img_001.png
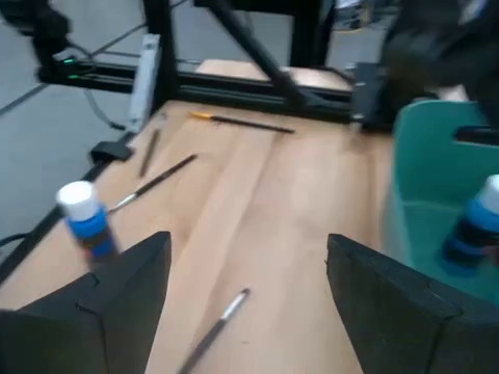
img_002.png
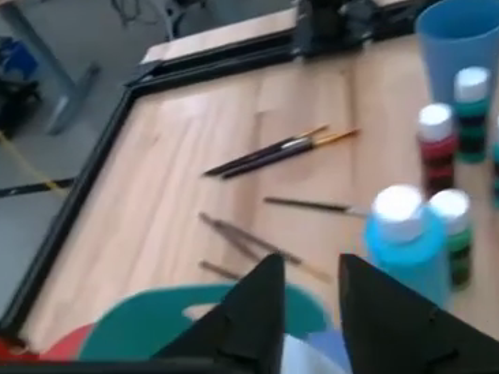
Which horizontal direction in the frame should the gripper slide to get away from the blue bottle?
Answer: left
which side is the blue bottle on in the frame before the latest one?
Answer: right
